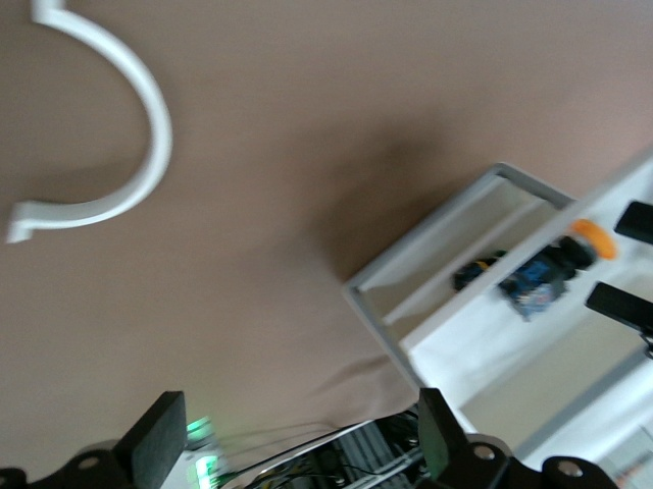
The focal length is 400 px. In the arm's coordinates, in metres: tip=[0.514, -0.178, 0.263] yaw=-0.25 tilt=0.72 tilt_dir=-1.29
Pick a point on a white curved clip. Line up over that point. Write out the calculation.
White curved clip: at (31, 214)
Spot straight below the gripper: (192, 146)
Error right in the image ~ -0.136 m
Error up in the image ~ -0.023 m
Image right, in the arm's axes = (cos(yaw), sin(yaw)) = (cos(-0.25), sin(-0.25)) = (0.969, -0.247)
Image up, in the arm's axes = (-sin(yaw), cos(yaw)) = (0.247, 0.969)
Move = error right * image right + error up * image up = -0.136 * (0.969, -0.247) + (-0.023) * (0.247, 0.969) = (-0.137, 0.011) m
Target = tip + move = (0.514, -0.178) + (-0.137, 0.011) = (0.377, -0.167) m
Length of the move = sqrt((-0.137)**2 + 0.011**2) = 0.137 m
Lined up before moving (within 0.02 m)? 0.137 >= 0.02, so no
